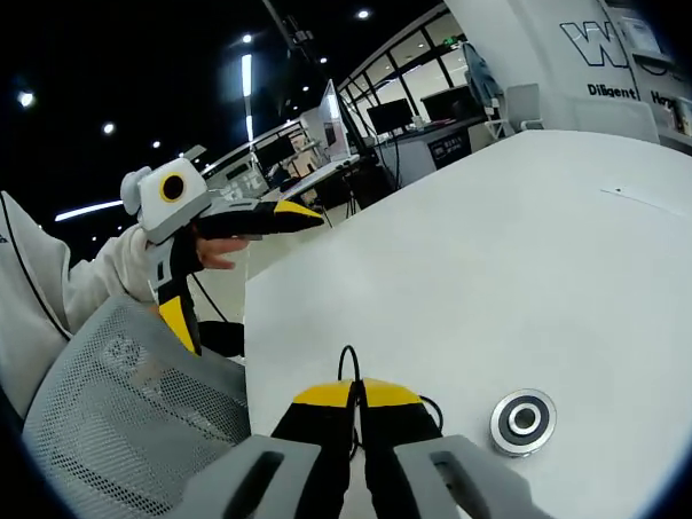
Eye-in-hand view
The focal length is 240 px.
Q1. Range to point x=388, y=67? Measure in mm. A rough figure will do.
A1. About 3427 mm.

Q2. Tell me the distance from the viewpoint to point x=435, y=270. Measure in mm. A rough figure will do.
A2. It's about 262 mm away.

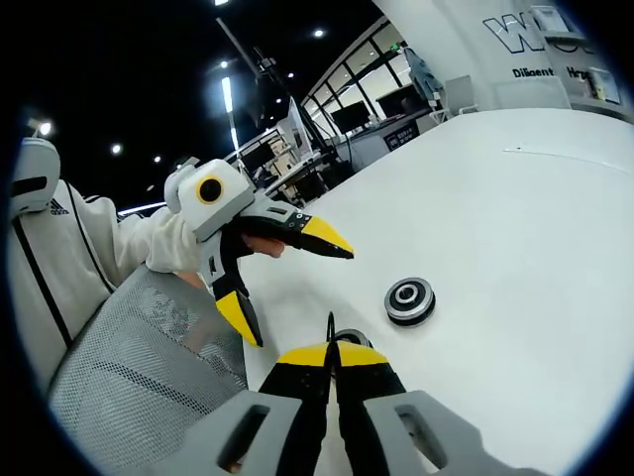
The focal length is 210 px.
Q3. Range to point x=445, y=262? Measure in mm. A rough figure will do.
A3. About 184 mm.

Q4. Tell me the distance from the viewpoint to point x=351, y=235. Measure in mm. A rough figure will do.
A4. It's about 334 mm away.

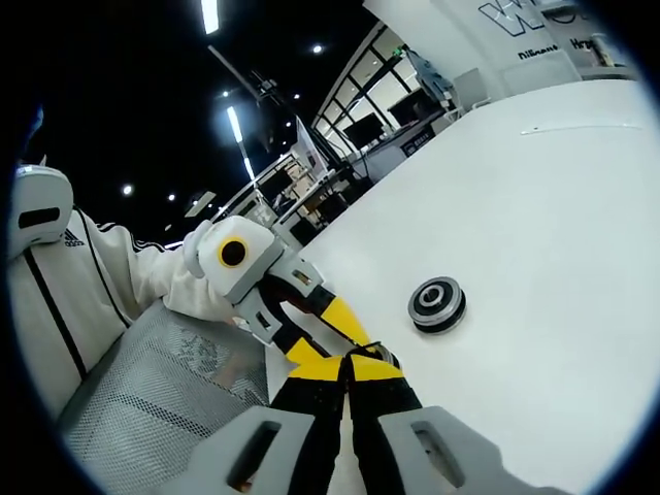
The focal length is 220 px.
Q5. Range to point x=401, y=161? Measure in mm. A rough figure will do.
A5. About 2044 mm.

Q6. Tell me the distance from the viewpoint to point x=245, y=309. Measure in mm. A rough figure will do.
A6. It's about 188 mm away.

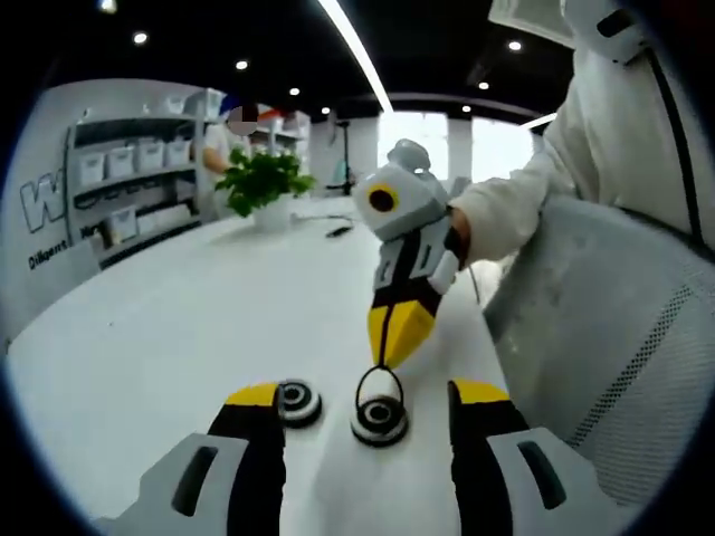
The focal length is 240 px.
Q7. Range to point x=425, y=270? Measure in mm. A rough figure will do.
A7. About 174 mm.

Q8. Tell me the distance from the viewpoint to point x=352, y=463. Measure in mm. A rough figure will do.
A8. It's about 126 mm away.

